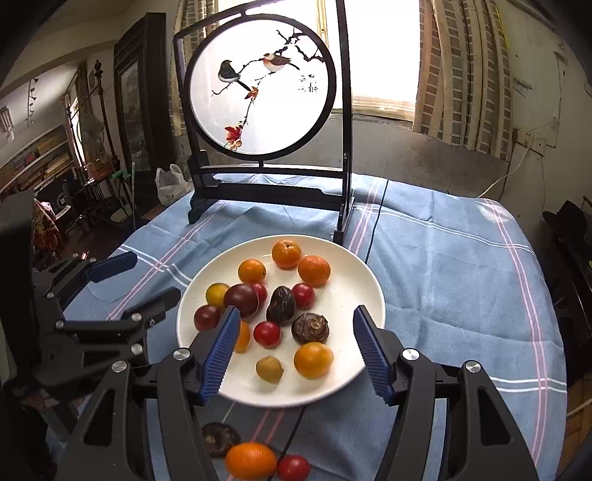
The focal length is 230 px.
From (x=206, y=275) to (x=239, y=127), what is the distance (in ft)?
0.925

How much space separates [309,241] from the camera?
1.152 feet

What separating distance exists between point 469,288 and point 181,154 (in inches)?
69.78

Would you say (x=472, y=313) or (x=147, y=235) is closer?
(x=472, y=313)

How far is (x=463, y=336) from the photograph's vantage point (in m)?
0.227

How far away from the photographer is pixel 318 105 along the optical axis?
0.322 m

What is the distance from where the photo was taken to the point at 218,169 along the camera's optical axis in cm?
45.7

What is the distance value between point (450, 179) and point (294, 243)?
93.3 centimetres

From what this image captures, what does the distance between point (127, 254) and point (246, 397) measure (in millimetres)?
178

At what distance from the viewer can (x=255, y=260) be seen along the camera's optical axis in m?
0.312

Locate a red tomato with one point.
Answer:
(293, 468)

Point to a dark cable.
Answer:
(297, 422)

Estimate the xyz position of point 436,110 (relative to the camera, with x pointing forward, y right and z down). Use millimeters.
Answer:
(606, 516, -525)

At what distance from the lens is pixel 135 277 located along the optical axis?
0.351 metres

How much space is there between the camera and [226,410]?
7.56 inches

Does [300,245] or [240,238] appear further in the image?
[240,238]

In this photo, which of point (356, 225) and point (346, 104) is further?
point (356, 225)

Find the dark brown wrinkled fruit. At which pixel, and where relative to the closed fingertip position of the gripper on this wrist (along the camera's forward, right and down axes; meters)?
[281,305], offset (0.122, -0.019, 0.024)

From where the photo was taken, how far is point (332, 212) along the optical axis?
470 millimetres

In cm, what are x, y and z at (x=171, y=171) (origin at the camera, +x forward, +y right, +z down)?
(108.0, -70.7, -44.9)
